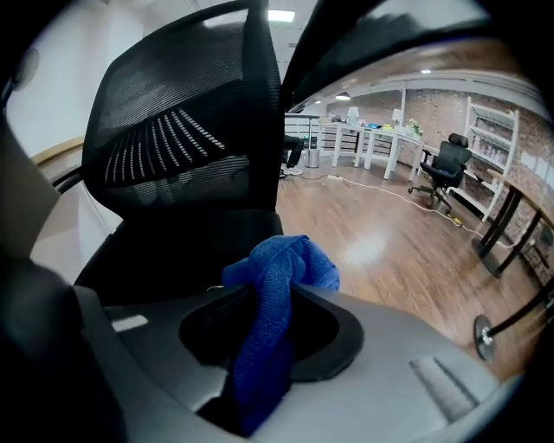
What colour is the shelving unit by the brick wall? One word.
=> White
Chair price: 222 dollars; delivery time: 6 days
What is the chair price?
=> The chair price is 222 dollars.
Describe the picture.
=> A gripper holds a blue cloth near a black mesh office chair, in a room with a wooden floor, white desks and a brick wall.
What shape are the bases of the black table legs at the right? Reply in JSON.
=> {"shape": "round"}
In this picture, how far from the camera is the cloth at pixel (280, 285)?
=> 8.6 centimetres.
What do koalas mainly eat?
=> Eucalyptus leaves
